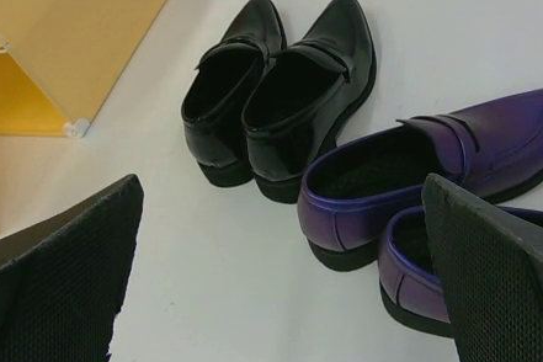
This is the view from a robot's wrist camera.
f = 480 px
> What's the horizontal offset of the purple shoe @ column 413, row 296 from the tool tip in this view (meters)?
0.096 to the right
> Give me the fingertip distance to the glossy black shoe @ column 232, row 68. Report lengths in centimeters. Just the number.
39.9
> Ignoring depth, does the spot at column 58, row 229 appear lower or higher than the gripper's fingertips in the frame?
Lower
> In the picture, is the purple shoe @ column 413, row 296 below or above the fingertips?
Below
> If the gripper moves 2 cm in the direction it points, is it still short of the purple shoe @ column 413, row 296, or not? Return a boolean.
True
